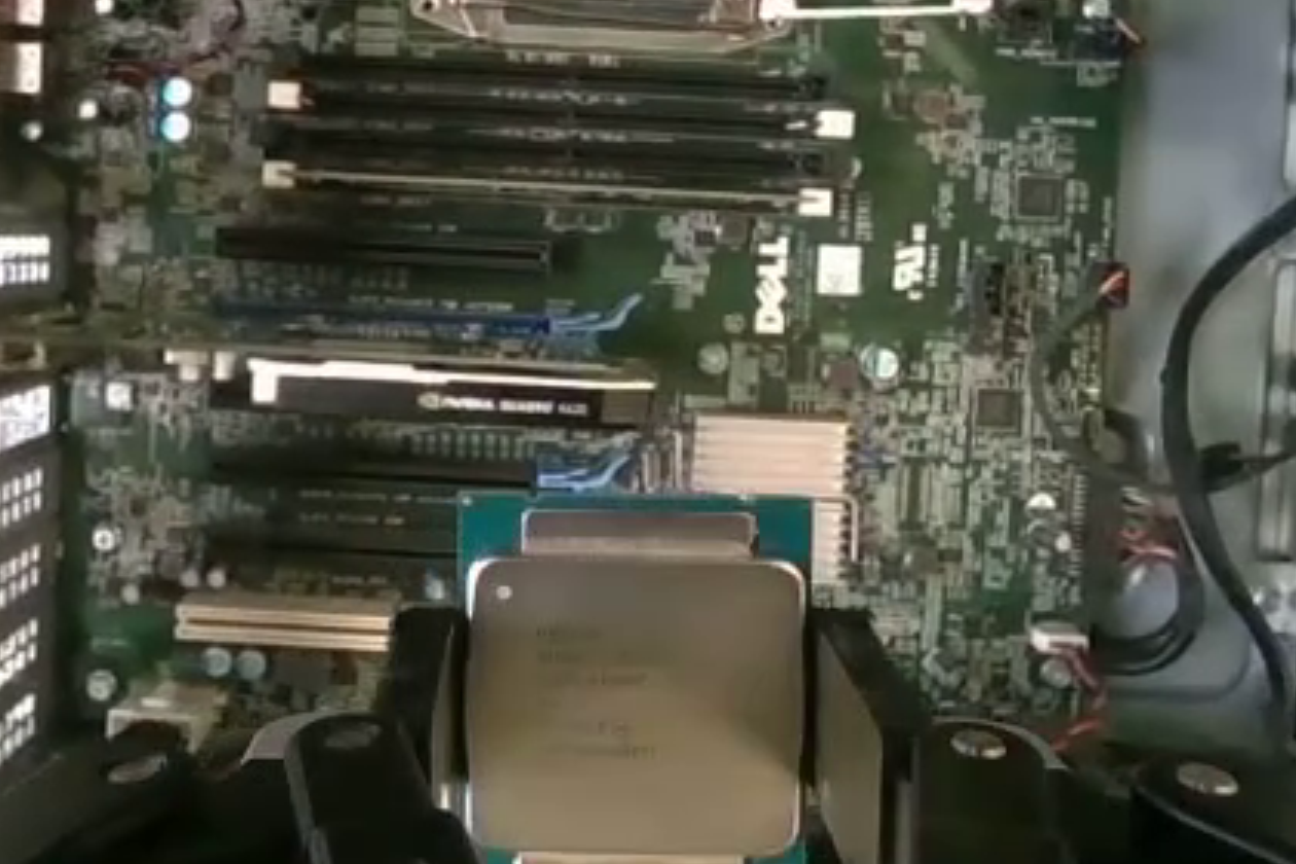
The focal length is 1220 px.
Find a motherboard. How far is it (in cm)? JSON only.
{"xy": [603, 103], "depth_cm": 32.9}
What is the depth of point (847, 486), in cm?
33.3
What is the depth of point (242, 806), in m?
0.105
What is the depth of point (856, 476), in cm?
33.4
